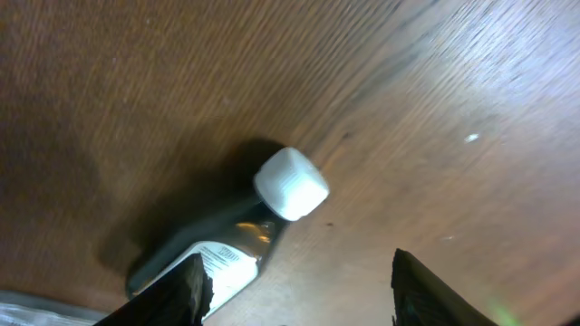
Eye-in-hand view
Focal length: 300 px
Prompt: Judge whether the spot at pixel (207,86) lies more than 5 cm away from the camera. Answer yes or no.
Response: yes

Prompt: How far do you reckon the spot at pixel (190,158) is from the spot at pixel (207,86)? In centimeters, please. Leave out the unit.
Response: 3.7

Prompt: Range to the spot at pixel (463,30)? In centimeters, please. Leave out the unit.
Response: 13.3

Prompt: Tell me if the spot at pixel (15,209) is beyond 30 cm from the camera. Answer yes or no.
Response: no

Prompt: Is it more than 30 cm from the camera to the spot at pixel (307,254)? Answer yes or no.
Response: no

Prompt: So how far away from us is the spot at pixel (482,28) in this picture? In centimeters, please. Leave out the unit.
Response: 13.4

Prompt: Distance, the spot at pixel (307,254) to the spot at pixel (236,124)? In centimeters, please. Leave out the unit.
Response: 9.7

